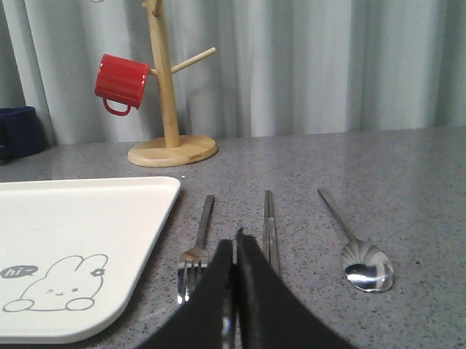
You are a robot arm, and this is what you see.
Does aligning the hand with the fork near (198, 243) involve moving right?

Nope

Must the end effector translate rightward to align with the spoon near (357, 248)?

Yep

Suppose you drive the end effector forward by 4 inches. Would you still come up short of the fork near (198, 243)?

Yep

